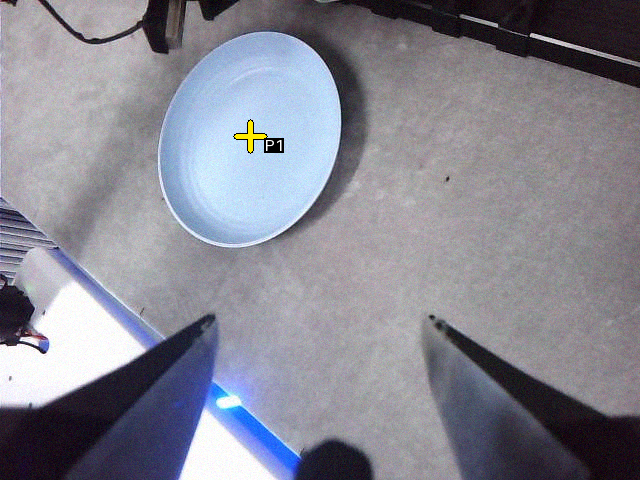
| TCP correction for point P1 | 74 millimeters left, then 7 millimeters up |
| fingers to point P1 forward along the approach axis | 325 millimeters |
